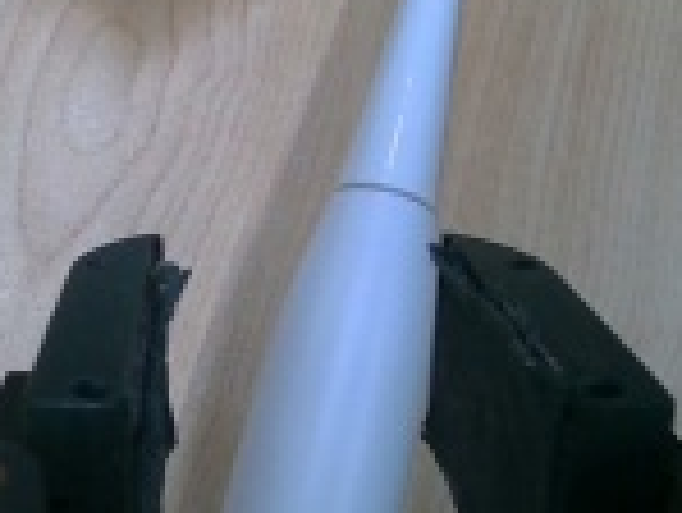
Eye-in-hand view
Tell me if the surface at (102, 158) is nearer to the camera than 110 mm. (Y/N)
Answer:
N
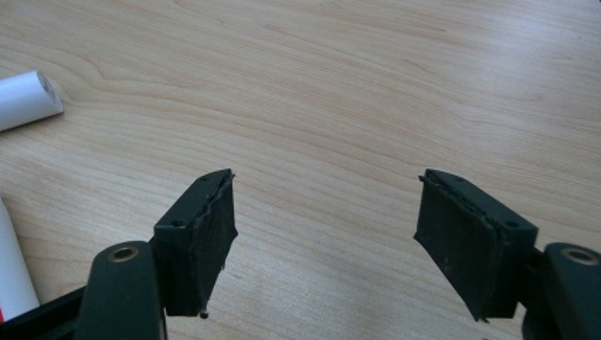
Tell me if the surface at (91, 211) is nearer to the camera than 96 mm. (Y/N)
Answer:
N
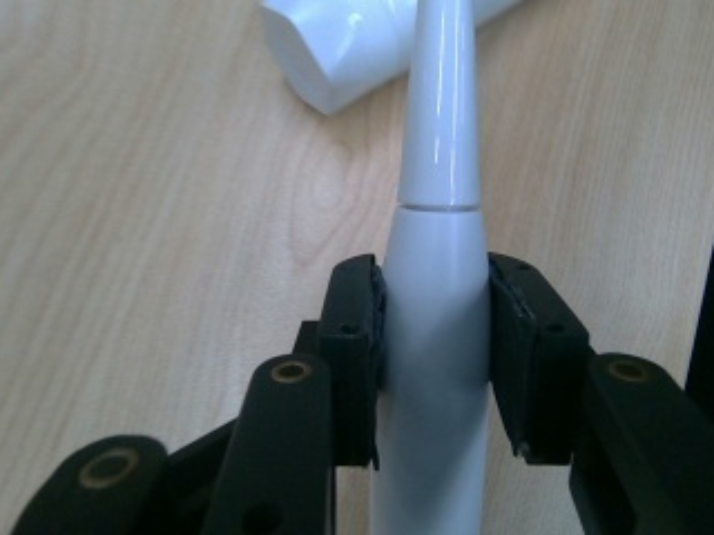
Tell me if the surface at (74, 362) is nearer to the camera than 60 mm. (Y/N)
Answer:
N
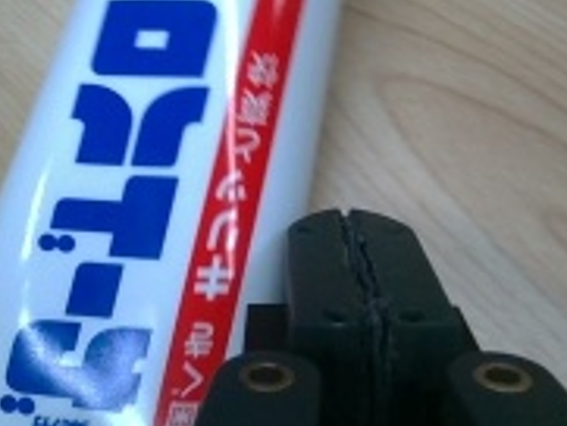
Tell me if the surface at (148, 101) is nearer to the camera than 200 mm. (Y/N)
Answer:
Y
